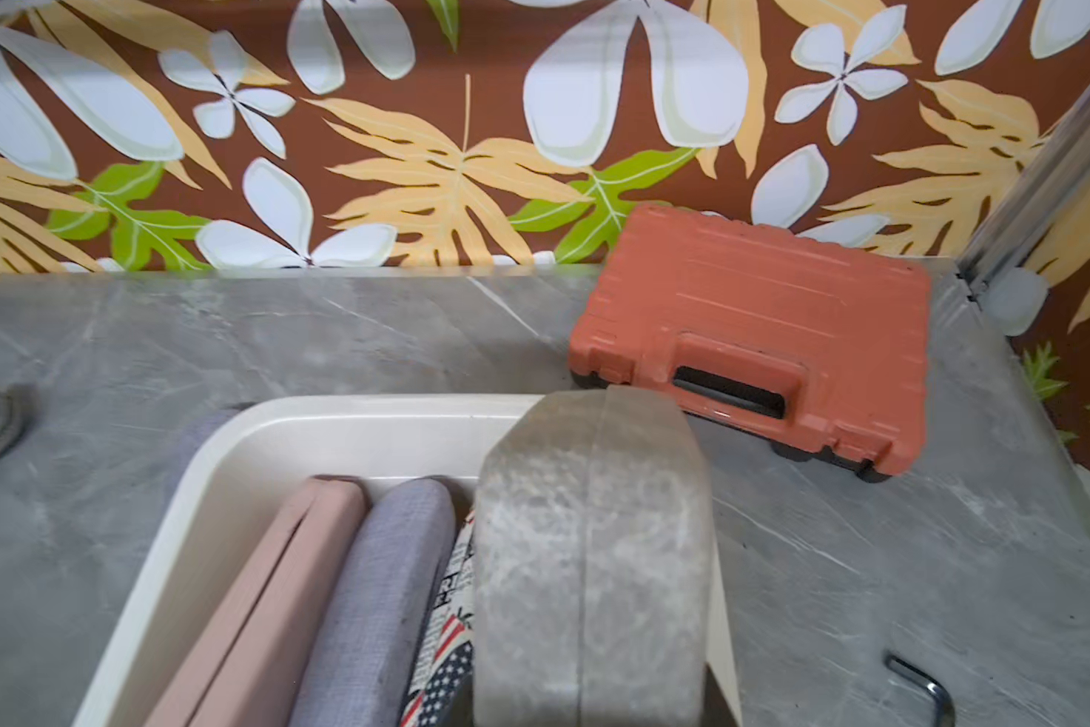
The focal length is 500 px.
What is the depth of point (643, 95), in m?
0.41
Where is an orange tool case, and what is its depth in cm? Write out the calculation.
Pixel: (772, 327)
Opposite edges: (596, 287), (924, 381)
Size in pixels = sqrt((924 - 596)^2 + (381 - 287)^2) = 341 px
Physical size: about 25.8 cm
Depth = focal length * physical size / size in pixels = 500 * 25.8 / 341 = 37.8 cm
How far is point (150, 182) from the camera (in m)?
0.49
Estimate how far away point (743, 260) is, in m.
0.44
